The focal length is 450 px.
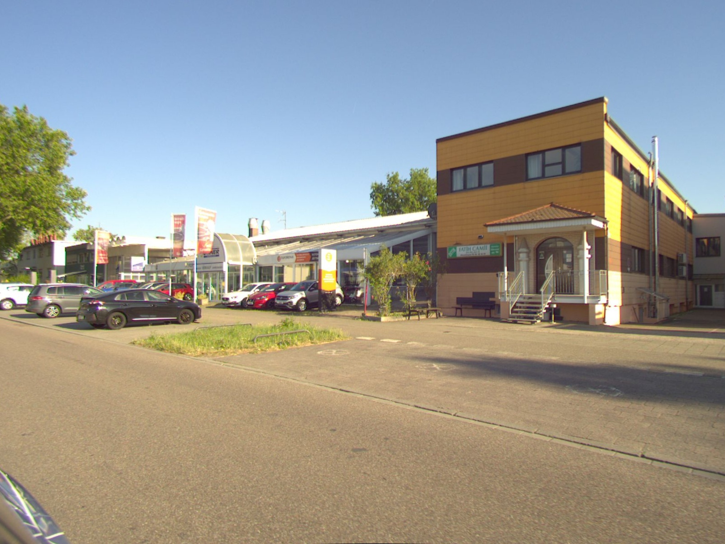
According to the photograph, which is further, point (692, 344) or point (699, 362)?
point (692, 344)

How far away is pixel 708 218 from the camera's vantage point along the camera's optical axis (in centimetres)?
3780

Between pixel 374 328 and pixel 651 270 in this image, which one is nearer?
pixel 374 328

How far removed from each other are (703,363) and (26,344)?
1430 centimetres

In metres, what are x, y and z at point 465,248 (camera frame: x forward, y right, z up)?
(21.99, 5.08, 1.13)

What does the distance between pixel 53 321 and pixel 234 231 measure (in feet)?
53.8

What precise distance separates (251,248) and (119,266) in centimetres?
2597

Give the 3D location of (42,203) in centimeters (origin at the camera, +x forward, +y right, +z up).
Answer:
(4098, -2832, 589)

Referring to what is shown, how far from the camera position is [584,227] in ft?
56.9

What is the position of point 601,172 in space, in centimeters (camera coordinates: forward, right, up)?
(1800, 967, 390)

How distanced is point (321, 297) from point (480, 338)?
1320cm

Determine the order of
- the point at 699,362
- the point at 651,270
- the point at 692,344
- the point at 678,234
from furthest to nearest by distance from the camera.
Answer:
the point at 678,234 → the point at 651,270 → the point at 692,344 → the point at 699,362

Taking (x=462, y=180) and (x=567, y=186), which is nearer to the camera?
(x=567, y=186)

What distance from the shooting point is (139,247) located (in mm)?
47444

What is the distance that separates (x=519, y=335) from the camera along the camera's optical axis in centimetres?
1204

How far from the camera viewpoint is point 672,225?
3020cm

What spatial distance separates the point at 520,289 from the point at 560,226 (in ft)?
9.96

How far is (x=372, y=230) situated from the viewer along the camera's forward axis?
34.1 m

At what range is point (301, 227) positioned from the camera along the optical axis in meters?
45.5

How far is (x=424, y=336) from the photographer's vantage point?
11869 millimetres

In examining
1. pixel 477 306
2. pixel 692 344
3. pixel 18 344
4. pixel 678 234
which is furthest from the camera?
pixel 678 234

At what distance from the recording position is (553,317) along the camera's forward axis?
18176 mm

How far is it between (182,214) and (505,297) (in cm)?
2338
